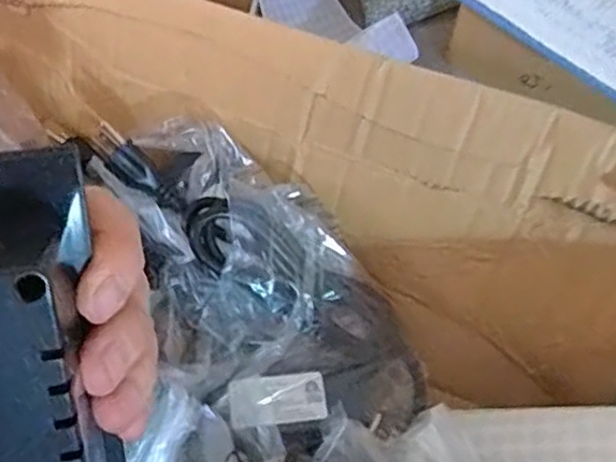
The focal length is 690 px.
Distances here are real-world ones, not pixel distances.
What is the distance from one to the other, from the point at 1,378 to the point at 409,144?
349 mm

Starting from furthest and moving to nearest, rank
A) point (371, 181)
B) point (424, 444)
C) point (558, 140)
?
1. point (371, 181)
2. point (558, 140)
3. point (424, 444)

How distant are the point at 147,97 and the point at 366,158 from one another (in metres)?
0.17

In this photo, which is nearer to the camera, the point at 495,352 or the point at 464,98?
the point at 464,98

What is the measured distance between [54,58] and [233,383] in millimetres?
288

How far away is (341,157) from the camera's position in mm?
492

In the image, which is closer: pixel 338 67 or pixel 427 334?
pixel 338 67

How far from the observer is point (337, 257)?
48.6 centimetres

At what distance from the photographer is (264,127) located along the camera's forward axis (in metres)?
0.50

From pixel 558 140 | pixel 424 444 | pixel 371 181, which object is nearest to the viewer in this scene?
pixel 424 444

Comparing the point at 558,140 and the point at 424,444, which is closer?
the point at 424,444

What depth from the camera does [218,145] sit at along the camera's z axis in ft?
1.56

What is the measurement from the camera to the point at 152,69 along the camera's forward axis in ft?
1.64

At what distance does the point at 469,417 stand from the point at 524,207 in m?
0.14

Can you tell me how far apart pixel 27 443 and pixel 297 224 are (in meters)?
0.31

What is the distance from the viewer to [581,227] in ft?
1.50

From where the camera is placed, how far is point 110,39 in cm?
49.6

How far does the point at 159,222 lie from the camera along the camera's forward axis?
1.506ft

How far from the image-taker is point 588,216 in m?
0.45

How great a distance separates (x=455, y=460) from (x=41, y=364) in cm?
27.5

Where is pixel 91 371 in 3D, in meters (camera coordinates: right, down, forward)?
(-0.060, 0.039, 0.191)

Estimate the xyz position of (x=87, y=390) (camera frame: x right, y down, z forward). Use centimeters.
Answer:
(-6.2, 4.5, 19.3)

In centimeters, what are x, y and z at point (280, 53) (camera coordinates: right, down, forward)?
(-1.9, -12.3, 46.8)
